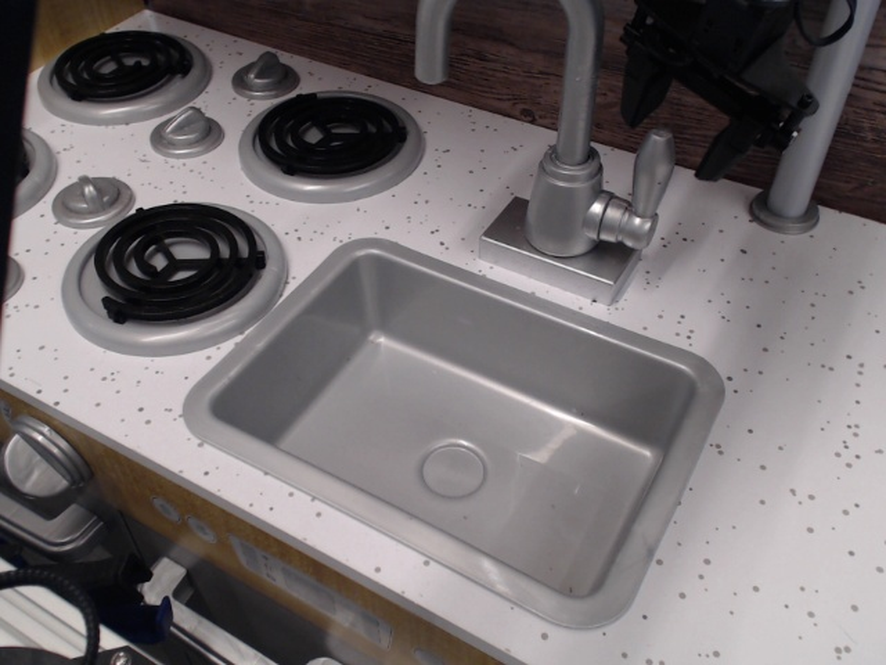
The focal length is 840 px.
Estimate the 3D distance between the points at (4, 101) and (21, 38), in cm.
1.0
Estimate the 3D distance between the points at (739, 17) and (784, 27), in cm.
4.2
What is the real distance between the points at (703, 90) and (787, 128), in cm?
4.5
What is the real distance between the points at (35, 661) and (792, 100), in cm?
37.8
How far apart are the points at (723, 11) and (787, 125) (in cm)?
6.3
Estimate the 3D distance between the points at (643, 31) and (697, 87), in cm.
4.1
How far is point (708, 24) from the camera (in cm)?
38.5
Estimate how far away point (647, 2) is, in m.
0.411
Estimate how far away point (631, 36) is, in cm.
42.8
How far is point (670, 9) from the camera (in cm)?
41.0
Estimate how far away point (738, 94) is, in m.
0.412
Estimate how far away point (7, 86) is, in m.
0.132
